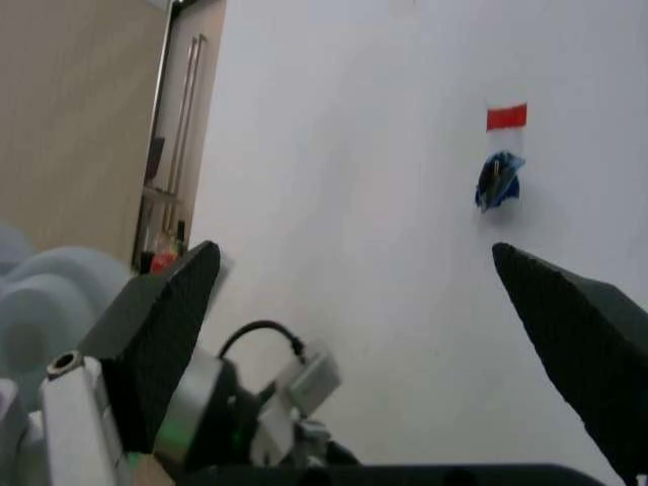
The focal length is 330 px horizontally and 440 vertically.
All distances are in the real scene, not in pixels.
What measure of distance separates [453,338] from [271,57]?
24.87 inches

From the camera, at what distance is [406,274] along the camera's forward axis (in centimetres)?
52.3

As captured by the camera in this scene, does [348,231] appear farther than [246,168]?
No

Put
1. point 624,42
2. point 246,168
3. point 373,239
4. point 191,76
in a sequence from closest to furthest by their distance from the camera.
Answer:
point 624,42 → point 373,239 → point 246,168 → point 191,76

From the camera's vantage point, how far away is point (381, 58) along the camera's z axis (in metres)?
0.600

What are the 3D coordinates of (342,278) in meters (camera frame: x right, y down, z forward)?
(0.041, 0.046, 0.598)

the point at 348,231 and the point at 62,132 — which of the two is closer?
the point at 348,231

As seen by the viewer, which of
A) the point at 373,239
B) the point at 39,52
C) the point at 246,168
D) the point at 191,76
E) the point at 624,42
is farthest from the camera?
the point at 191,76

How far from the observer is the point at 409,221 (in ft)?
1.744

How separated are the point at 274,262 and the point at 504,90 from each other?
47.8cm

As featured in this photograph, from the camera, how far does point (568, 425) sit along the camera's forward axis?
0.377 meters

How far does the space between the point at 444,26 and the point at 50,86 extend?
6.427ft

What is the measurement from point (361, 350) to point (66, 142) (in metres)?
1.898

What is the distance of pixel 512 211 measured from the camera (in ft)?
1.444

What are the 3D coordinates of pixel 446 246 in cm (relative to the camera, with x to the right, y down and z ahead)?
(18.8, 0.2, 49.0)

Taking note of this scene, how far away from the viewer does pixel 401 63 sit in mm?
573

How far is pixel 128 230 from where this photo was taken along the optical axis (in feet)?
6.319

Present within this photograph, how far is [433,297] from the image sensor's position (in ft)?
1.616

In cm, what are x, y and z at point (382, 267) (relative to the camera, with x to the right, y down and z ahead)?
(10.4, 2.9, 55.2)

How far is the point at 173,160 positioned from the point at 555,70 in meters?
3.510

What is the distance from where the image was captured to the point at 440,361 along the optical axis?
18.71 inches

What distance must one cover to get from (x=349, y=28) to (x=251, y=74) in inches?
11.94

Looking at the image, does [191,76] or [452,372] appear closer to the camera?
[452,372]
